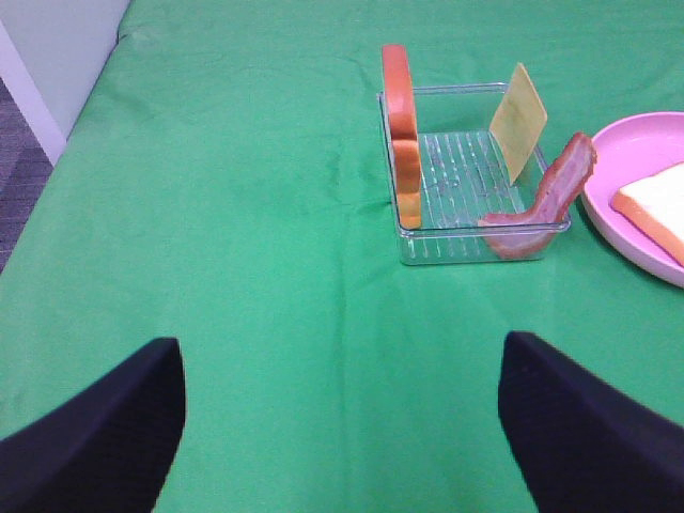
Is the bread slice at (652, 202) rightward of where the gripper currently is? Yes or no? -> yes
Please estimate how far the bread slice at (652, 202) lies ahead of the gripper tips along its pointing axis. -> 0.319 m
